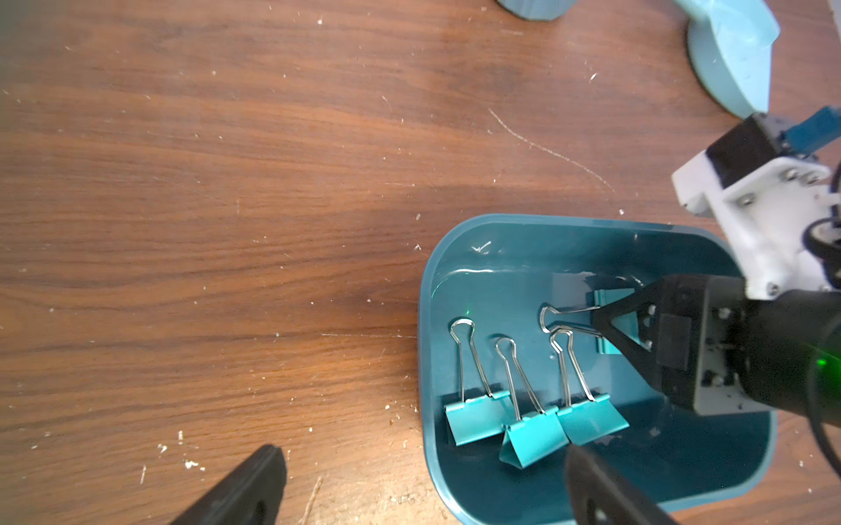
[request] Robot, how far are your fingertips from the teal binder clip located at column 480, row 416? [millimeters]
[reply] 127 mm in a straight line.
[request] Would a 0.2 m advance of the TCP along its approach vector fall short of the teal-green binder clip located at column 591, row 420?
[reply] No
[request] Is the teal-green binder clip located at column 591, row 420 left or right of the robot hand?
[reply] Right for the teal-green binder clip located at column 591, row 420.
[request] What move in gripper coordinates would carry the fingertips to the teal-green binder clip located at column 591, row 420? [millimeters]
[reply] Shift 131 mm right, 104 mm down and 95 mm forward.
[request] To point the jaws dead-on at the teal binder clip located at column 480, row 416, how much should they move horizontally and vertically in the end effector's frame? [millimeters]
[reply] The alignment correction needed for the teal binder clip located at column 480, row 416 in the gripper's frame is 42 mm right and 87 mm down.
